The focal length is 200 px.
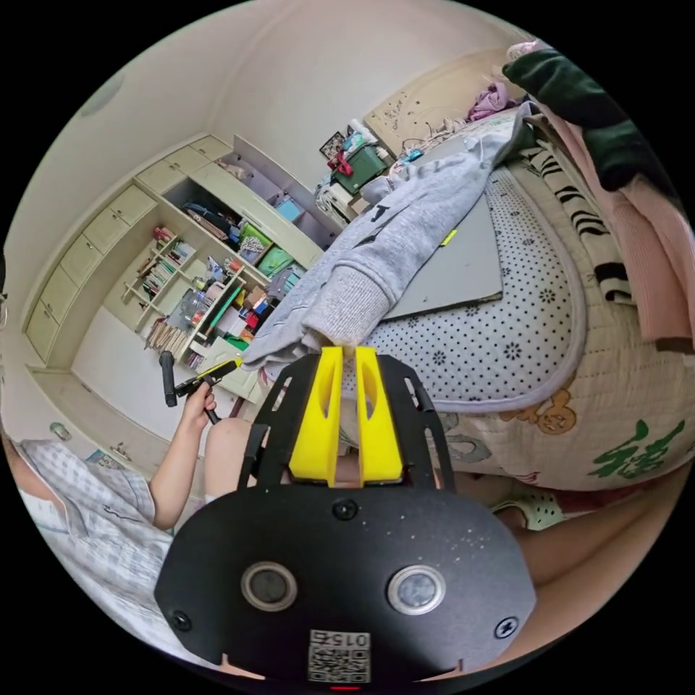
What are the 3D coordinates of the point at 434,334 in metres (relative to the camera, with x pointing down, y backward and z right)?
(-0.016, -0.190, 0.086)

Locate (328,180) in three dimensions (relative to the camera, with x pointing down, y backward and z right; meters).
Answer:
(-2.234, -2.123, -0.251)

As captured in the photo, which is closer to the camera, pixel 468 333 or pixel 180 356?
pixel 468 333

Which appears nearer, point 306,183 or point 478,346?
point 478,346

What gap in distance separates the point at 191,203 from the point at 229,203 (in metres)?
0.602

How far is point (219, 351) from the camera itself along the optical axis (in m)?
2.244

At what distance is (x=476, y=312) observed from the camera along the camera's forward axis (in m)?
0.167

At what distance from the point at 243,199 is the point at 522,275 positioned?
3637 millimetres

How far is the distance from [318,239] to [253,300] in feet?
6.046

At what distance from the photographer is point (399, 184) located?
0.637 m

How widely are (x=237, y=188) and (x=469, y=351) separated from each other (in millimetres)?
3807

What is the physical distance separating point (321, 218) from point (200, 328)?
2.715 metres

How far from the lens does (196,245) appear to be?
2343mm

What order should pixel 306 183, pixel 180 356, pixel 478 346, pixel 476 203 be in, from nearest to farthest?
pixel 478 346 < pixel 476 203 < pixel 180 356 < pixel 306 183

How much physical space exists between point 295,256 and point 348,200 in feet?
3.845

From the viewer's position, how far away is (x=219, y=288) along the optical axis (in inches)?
91.29

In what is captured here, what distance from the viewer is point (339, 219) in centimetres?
246.9

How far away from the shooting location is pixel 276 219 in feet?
8.897

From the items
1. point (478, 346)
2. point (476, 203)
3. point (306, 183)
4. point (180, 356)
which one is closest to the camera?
point (478, 346)

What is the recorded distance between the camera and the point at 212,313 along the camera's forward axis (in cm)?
232.7

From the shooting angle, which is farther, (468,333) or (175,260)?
(175,260)

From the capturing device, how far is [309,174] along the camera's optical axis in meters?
2.484

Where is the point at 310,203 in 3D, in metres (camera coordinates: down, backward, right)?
(-2.528, -2.926, -0.624)
